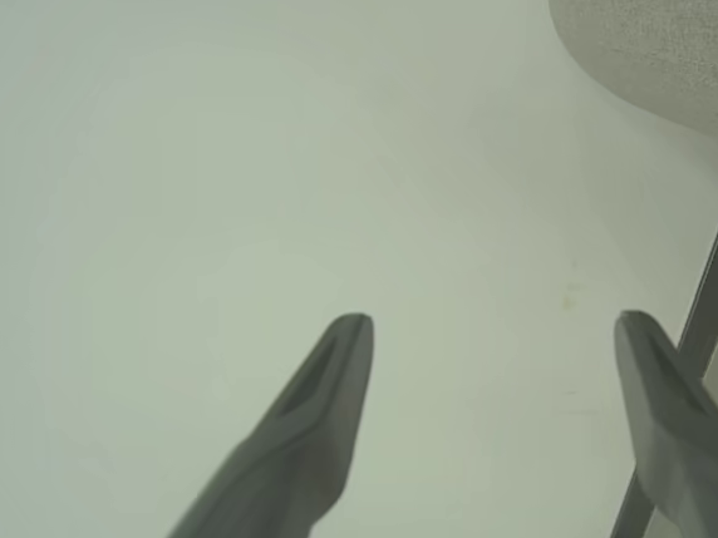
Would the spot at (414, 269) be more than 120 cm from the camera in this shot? Nope
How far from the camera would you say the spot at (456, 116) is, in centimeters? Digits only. 59.0
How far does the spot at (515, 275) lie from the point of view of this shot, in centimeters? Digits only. 65.6
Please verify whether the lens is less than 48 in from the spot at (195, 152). Yep
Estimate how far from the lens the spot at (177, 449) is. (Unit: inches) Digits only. 29.3
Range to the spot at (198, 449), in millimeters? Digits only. 743
